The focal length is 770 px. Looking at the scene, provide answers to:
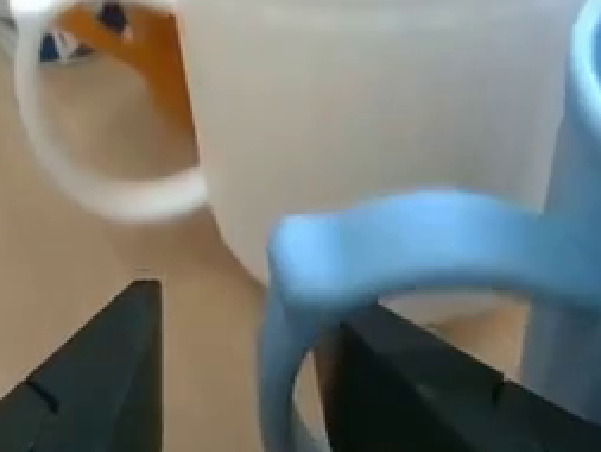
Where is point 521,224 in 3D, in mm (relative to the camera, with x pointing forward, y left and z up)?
(83, -22, 0)

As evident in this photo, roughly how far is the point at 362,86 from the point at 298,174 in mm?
24

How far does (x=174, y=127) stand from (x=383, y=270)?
6.79 inches

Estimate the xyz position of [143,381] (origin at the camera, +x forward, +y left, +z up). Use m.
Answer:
(0.077, 0.016, -0.015)

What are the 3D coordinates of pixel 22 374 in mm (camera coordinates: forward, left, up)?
(170, 63, -34)

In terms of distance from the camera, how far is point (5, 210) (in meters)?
0.214

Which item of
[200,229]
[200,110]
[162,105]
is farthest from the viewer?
[162,105]

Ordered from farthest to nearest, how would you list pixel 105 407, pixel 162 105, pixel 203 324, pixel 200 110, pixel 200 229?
pixel 162 105 > pixel 200 229 > pixel 203 324 > pixel 200 110 > pixel 105 407

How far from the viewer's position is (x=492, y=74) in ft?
0.426

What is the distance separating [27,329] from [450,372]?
0.126m

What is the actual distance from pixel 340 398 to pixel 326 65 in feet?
0.182

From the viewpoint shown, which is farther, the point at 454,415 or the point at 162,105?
the point at 162,105

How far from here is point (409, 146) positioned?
0.137 metres

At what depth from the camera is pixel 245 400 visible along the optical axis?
0.536ft

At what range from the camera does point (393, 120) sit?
0.436ft

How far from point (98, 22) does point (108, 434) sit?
0.159 m

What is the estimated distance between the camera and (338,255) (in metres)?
0.079

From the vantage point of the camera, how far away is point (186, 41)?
145mm

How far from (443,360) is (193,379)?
9.2 cm

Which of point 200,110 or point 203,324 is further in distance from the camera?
point 203,324

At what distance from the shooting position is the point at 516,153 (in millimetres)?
143

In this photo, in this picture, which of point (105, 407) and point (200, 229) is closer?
point (105, 407)

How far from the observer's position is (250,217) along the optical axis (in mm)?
160
